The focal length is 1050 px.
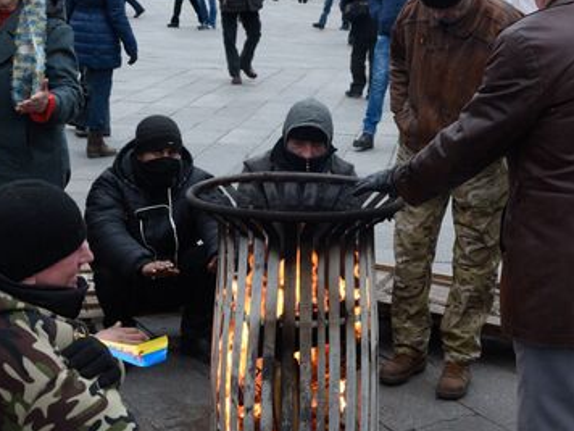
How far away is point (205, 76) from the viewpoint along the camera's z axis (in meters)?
12.6

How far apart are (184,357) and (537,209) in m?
2.26

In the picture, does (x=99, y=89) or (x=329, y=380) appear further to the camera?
(x=99, y=89)

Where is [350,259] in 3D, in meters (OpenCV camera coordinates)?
(0.19, 0.13, 3.12)

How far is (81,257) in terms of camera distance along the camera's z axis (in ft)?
7.35

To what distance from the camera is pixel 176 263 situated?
4530mm

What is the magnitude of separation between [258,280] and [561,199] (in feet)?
2.90

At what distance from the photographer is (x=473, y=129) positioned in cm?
282

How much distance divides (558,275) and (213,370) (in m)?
1.13

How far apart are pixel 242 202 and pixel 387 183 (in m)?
0.60

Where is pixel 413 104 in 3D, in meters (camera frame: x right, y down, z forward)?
(0.51, -0.45, 4.23)

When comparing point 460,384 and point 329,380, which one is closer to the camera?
point 329,380

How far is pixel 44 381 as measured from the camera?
6.55ft

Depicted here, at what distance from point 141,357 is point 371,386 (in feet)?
2.37

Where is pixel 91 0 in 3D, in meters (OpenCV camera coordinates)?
(-1.52, -1.66, 8.05)

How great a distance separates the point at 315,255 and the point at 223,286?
34cm

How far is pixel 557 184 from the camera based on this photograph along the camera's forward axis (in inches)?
108

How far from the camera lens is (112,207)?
4.44 metres

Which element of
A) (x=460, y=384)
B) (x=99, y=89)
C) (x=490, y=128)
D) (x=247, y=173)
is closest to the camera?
(x=490, y=128)

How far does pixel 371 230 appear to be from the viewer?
3.17 metres

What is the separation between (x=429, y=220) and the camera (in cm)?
422

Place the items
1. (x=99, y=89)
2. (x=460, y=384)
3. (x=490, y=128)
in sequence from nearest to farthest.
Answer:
(x=490, y=128) → (x=460, y=384) → (x=99, y=89)

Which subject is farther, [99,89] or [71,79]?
[99,89]
